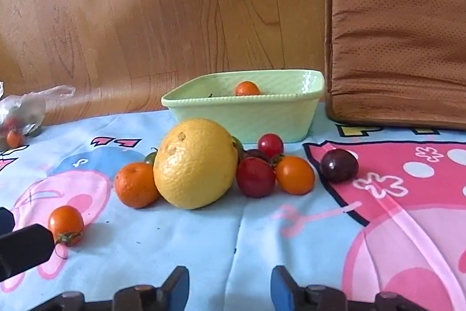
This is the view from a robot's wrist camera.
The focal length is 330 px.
Which would you need a bigger bag to carry, the dark plum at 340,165 or the yellow fruit at 196,156?
a: the yellow fruit
b: the dark plum
a
Which would you need a smaller bag to carry, the dark plum or the yellow fruit at 196,156?
a: the yellow fruit
b: the dark plum
b
To push the yellow fruit at 196,156 toward the dark plum, should I put my hand on the left or right side of the yellow fruit at 196,156, as seen from the camera?
a: left
b: right
a
Which direction, left or right as seen in the image, should the yellow fruit at 196,156 be nudged to get it farther from the dark plum?
a: left
b: right
a
